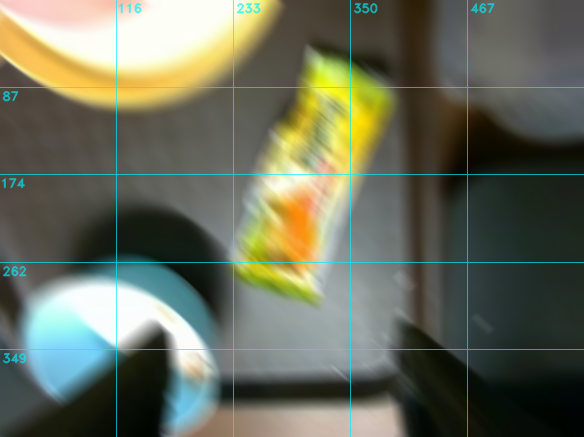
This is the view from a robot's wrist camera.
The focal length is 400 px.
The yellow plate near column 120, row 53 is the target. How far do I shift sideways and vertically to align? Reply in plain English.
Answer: Roughly 8.2 cm to the left and 6.0 cm up.
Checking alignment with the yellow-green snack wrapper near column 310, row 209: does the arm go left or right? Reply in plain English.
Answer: Right, I think.
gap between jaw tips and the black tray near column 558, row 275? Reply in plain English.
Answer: About 20.9 cm from the black tray near column 558, row 275.
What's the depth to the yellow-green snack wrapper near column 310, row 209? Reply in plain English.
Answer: The depth is 22.3 cm.
